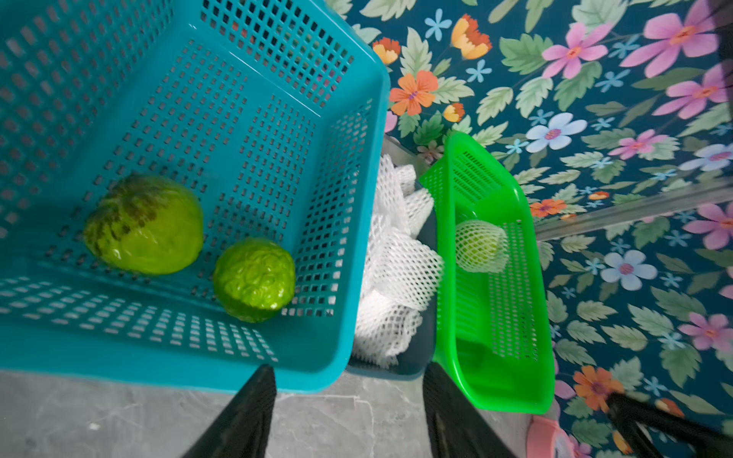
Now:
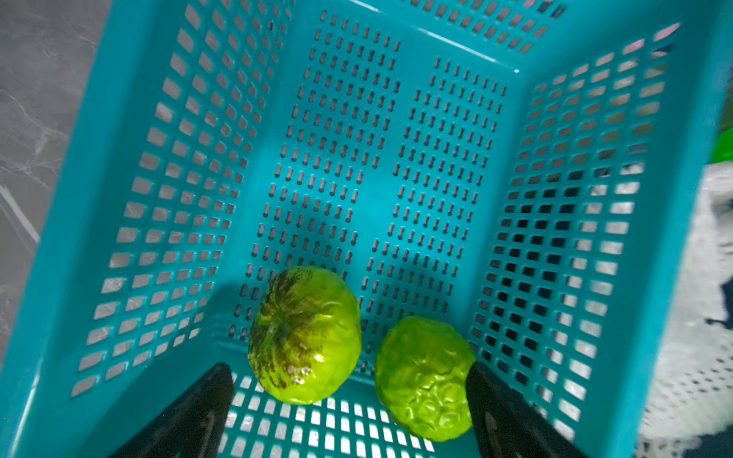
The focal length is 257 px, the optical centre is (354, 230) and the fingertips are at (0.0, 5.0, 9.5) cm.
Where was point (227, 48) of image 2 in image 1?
[102, 22]
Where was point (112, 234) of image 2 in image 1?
out of view
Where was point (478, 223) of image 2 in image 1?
[300, 196]
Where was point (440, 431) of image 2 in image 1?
[262, 292]
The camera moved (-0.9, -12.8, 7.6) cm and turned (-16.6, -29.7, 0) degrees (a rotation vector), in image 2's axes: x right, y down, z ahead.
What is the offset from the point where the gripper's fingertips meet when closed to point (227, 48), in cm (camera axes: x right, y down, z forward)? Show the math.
In image 1: (102, 22)
Lens distortion: small, but non-square pixels can throw off triangulation
Depth by eye ~ 14.4 cm
Right of the camera ~ -7.1 cm
Down from the camera ~ -9.6 cm
From the fingertips = (right, down, depth) - fingertips = (-7.1, -9.6, 14.4) - (0.0, 5.0, 9.5) = (-7.1, -14.6, 4.9) cm
Would the fingertips close on that exact spot? no
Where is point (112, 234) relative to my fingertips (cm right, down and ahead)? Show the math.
In image 1: out of view, so can't triangulate
Depth by eye ~ 11.0 cm
Right of the camera = (x - centre x) * depth / focal length = (112 - 354) * 11.0 / 257 = -10.4 cm
Down from the camera = (y - centre y) * depth / focal length = (234 - 230) * 11.0 / 257 = 0.2 cm
From the fingertips = (right, down, depth) - fingertips = (-10.4, 0.2, 11.0) - (0.0, 5.0, 9.5) = (-10.4, -4.8, 1.5) cm
Would the fingertips close on that exact spot? no
